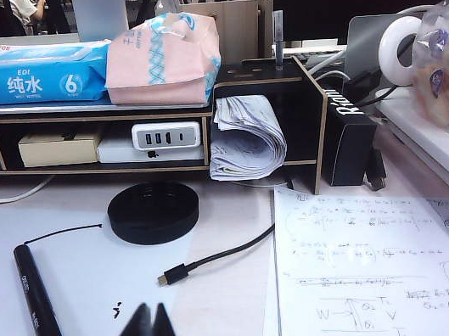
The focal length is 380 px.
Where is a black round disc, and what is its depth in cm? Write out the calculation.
Location: (152, 210)
Edges: (107, 213), (198, 213)
Span in the image = 198 - 107 = 91 px
Actual span: about 9.7 cm
Depth = focal length * actual span / span in the image = 380 * 9.7 / 91 = 40.5 cm
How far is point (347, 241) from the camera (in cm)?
37.1
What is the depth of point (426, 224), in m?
0.39
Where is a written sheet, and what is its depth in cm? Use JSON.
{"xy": [364, 277], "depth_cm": 32.7}
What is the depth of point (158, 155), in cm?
45.5
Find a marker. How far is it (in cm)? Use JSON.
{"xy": [39, 299], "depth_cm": 31.4}
